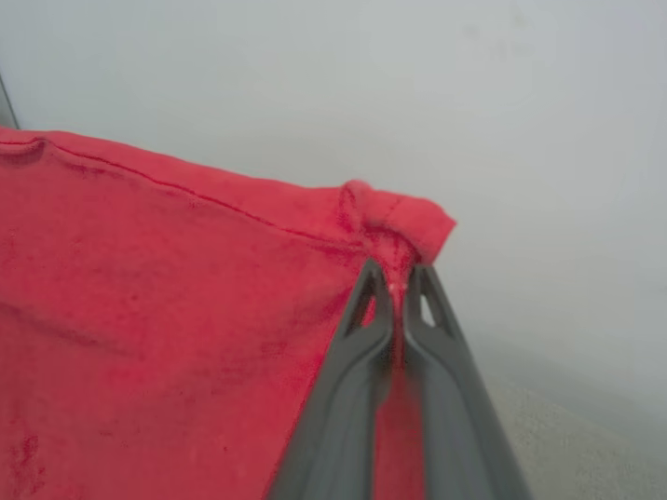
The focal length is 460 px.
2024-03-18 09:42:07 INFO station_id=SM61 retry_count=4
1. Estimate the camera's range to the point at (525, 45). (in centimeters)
41.2 cm
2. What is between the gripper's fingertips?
Part of the red cloth is between the gripper's fingertips.
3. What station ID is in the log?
The station ID is SM61.
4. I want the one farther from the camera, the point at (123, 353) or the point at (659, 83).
the point at (659, 83)
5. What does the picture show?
A gripper with dark grey fingers is at the hemmed corner of a red cloth, in front of a pale, plain background.
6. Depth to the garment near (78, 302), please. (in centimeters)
19.8 cm
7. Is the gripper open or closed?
The gripper is nearly closed, with its fingertips close together on the cloth.
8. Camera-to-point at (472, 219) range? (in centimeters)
53.4 cm
